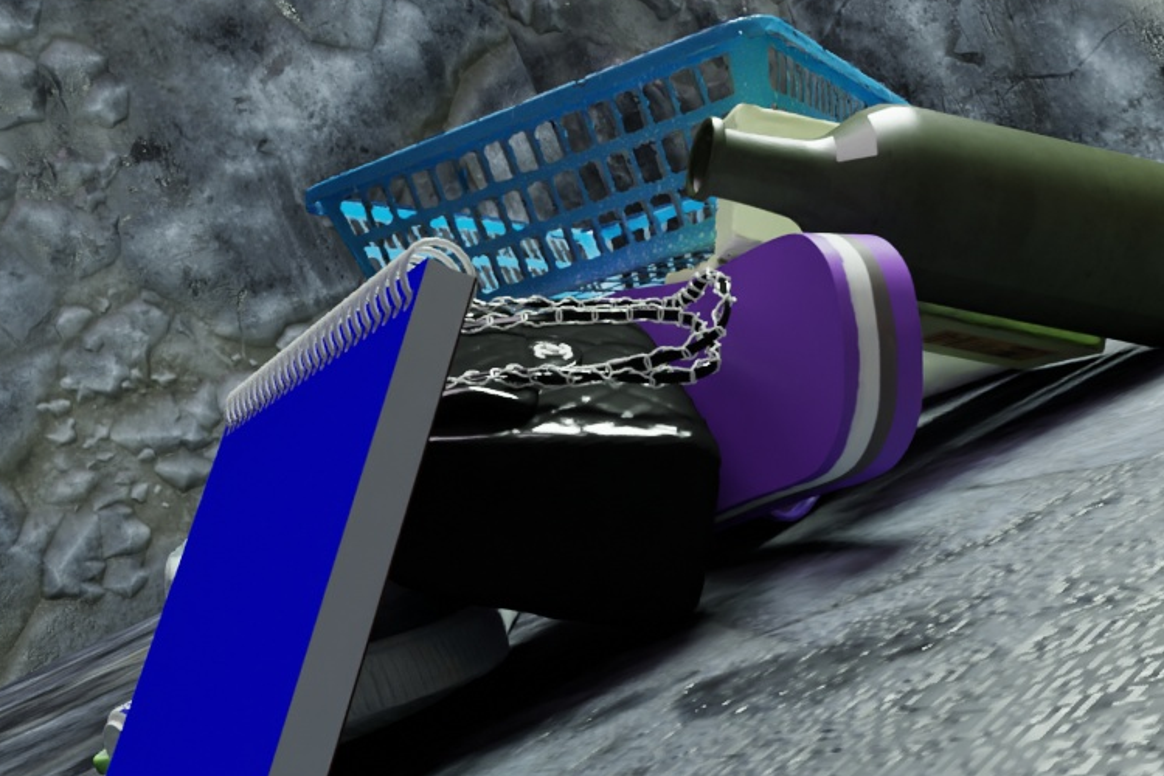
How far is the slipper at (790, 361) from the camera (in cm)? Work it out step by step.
Edge pixels: (784, 236), (784, 513)
Actual span parallel to the image plane ~ 11.0 cm
Span in the image = 513 - 236 = 277 px
Focal length ~ 1420 px
Distance from the camera = focal length * actual span / span in the image = 1420 * 11.0 / 277 = 56.4 cm
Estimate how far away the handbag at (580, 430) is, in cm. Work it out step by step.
Edge pixels: (559, 299), (559, 620)
Actual span parallel to the image plane ~ 11.2 cm
Span in the image = 620 - 299 = 321 px
Distance from the camera = focal length * actual span / span in the image = 1420 * 11.2 / 321 = 49.5 cm
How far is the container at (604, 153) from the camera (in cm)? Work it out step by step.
Edge pixels: (364, 272), (864, 73)
Actual span parallel to the image plane ~ 30.7 cm
Span in the image = sqrt((864 - 364)**2 + (272 - 73)**2) = 538 px
Distance from the camera = focal length * actual span / span in the image = 1420 * 30.7 / 538 = 81.0 cm
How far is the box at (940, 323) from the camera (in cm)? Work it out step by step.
Edge pixels: (706, 122), (1103, 348)
Actual span parallel to the image plane ~ 19.9 cm
Span in the image = sqrt((1103 - 706)**2 + (348 - 122)**2) = 457 px
Distance from the camera = focal length * actual span / span in the image = 1420 * 19.9 / 457 = 61.8 cm
